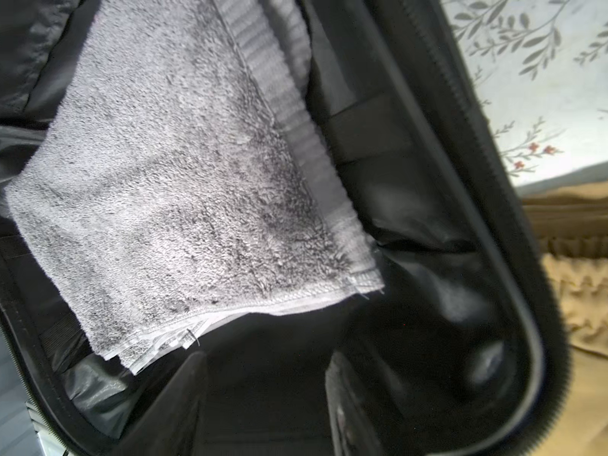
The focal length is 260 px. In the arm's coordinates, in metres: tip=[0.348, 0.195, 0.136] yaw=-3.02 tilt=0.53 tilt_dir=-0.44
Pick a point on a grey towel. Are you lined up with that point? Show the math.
Grey towel: at (186, 217)
Where the gripper would land: (305, 305)
Gap right in the image ≈ -0.090 m
Gap up in the image ≈ 0.036 m
Image right, in the arm's axes = (cos(yaw), sin(yaw)) = (cos(-3.02), sin(-3.02)) = (-0.993, -0.121)
Image up, in the arm's axes = (-sin(yaw), cos(yaw)) = (0.121, -0.993)
Move = gap right × image right + gap up × image up = -0.090 × (-0.993, -0.121) + 0.036 × (0.121, -0.993) = (0.094, -0.025) m
New position = tip + move = (0.348, 0.195) + (0.094, -0.025) = (0.442, 0.170) m
Length of the move = √(0.094² + (-0.025)²) = 0.097 m
Lined up (within 0.02 m)? 0.097 ≥ 0.02, so no
